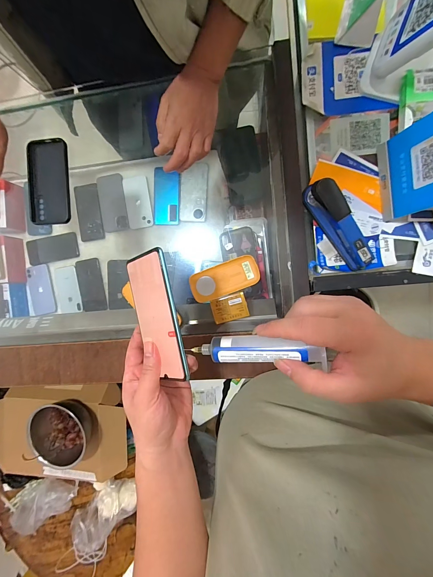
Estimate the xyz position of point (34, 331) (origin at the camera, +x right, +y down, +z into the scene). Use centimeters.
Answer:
(-36.8, 8.6, 52.0)

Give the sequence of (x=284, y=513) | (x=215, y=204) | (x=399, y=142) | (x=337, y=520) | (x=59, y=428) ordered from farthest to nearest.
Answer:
(x=59, y=428) > (x=215, y=204) > (x=399, y=142) > (x=284, y=513) > (x=337, y=520)

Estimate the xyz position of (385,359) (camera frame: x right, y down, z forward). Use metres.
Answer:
(0.132, 0.056, 0.202)

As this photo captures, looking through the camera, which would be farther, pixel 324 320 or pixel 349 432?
pixel 349 432

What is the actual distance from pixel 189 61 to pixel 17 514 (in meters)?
1.37

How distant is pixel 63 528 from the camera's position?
936mm

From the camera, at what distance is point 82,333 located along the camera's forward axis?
506mm

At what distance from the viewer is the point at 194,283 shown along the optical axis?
1.461 ft

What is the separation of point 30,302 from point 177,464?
73.7cm

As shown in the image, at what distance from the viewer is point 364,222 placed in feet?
1.37

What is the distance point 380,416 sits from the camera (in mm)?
290

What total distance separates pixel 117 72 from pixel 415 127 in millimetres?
727

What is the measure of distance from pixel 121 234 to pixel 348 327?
690 mm

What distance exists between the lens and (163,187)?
0.72 metres

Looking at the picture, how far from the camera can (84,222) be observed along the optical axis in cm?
74.7

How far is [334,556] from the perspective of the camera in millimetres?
192

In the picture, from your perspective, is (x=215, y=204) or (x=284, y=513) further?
(x=215, y=204)

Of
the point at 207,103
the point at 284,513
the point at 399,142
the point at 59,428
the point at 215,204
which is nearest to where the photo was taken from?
the point at 284,513

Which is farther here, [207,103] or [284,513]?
[207,103]

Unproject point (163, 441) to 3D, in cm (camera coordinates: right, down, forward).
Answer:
(-5.6, 16.4, 27.6)

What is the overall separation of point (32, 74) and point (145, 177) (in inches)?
12.41

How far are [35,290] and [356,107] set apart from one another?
3.023ft

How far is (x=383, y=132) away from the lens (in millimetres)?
414
